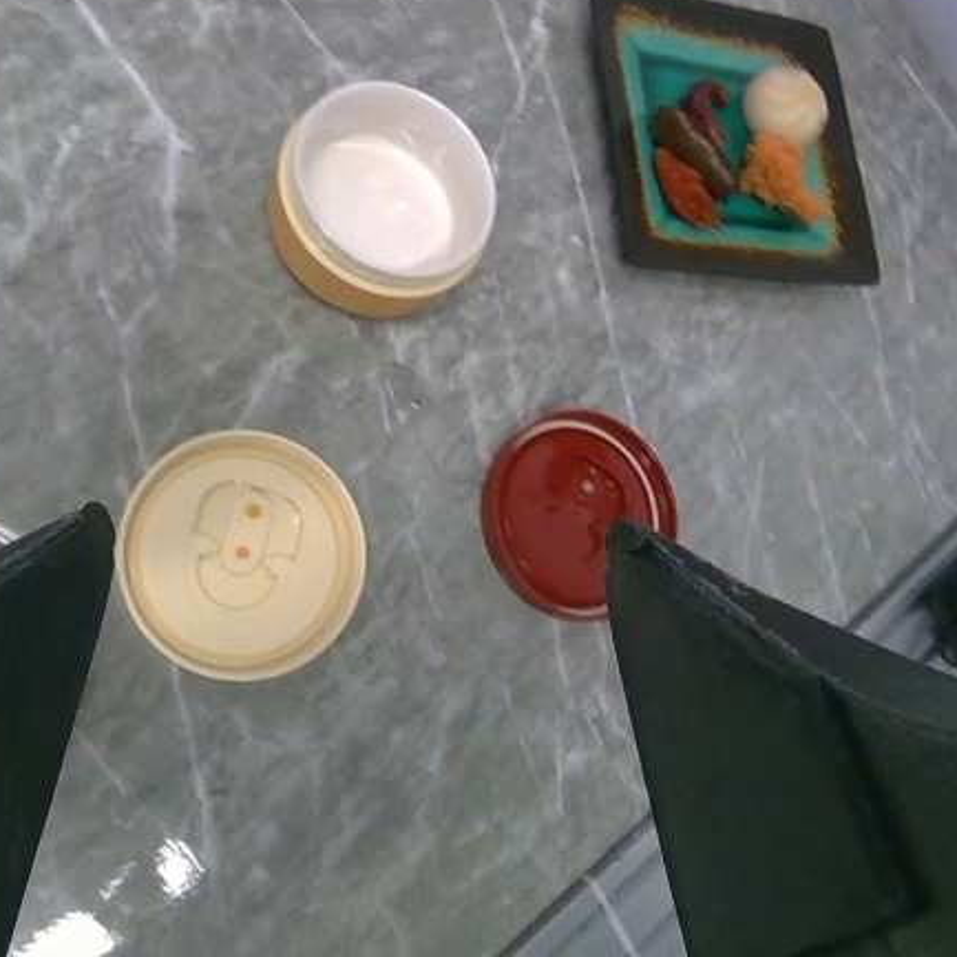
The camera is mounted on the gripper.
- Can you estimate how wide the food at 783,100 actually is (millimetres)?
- 57 mm.
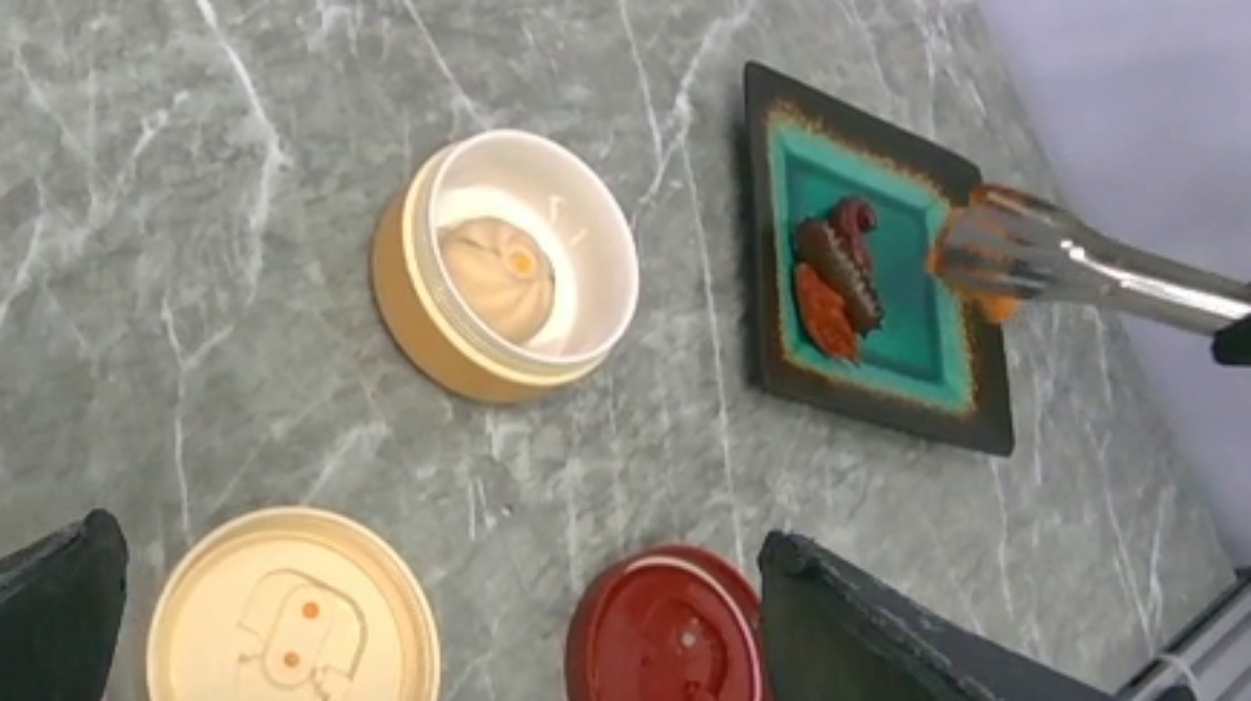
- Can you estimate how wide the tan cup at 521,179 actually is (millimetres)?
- 120 mm.
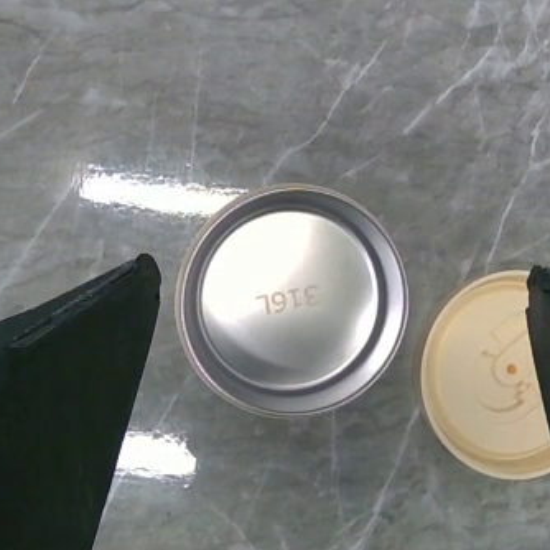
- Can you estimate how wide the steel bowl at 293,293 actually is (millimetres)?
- 114 mm.
